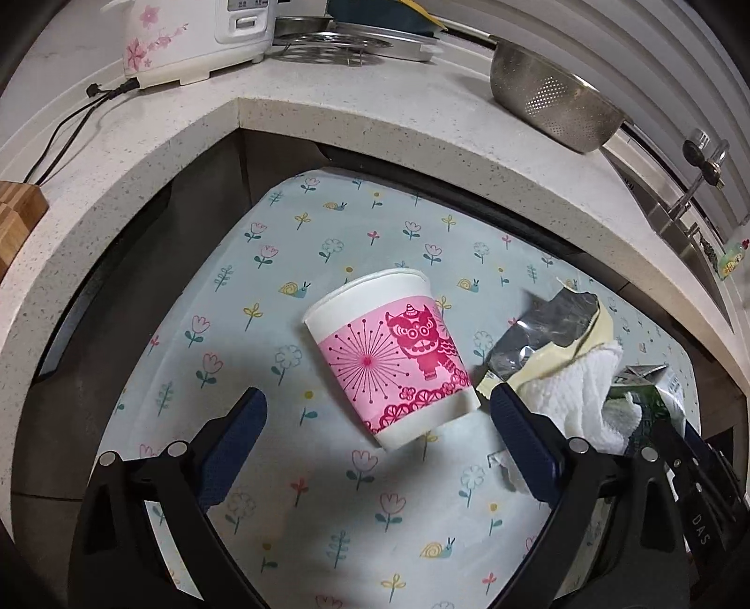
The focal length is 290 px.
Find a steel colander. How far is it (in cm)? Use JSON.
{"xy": [543, 93], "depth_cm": 27.1}
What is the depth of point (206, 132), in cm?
19.6
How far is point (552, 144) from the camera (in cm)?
30.2
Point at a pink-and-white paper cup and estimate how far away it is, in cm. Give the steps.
Location: (381, 335)
Edges: (355, 279), (430, 429)
Size in the image = sqrt((430 - 355)^2 + (429 - 279)^2) = 168 px
Real size ≈ 8.3 cm
Depth = focal length * real size / size in the image = 290 * 8.3 / 168 = 14.3 cm
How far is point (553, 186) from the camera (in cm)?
21.7
